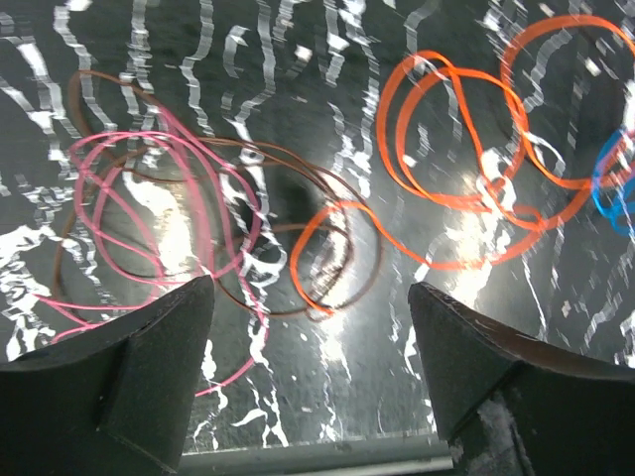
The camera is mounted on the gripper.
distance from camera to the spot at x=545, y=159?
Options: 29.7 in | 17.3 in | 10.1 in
10.1 in
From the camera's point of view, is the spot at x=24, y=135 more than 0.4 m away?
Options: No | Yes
No
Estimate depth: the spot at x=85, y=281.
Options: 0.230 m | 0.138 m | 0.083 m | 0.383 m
0.230 m
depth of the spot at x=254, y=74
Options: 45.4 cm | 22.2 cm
22.2 cm
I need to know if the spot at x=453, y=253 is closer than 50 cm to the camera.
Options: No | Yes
Yes
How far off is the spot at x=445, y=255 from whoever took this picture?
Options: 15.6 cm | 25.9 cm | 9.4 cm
25.9 cm
